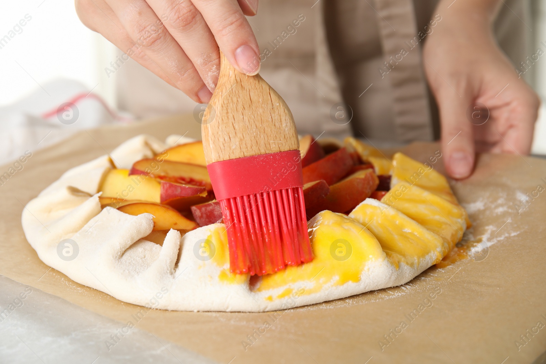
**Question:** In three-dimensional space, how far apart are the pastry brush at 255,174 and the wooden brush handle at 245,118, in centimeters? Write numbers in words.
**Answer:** three centimetres

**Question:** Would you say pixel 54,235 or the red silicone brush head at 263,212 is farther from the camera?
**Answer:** pixel 54,235

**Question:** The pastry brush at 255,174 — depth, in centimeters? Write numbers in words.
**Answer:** thirty-three centimetres

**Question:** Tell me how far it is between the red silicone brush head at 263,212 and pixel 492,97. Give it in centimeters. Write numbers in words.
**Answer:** twenty-eight centimetres

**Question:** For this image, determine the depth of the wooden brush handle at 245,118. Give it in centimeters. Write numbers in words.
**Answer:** thirty-four centimetres

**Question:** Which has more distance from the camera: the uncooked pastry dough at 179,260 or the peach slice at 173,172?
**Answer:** the peach slice

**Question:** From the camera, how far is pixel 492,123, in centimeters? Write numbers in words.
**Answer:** fifty-five centimetres

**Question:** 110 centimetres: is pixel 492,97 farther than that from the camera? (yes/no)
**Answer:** no

